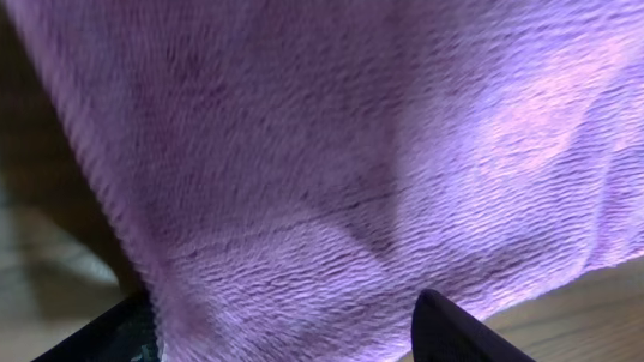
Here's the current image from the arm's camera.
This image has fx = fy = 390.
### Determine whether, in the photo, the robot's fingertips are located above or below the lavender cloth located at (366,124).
The robot's fingertips appear below the lavender cloth located at (366,124) in the photo.

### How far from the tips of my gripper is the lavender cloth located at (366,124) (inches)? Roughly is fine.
The gap is 2 inches.

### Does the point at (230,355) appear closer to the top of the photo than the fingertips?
No.

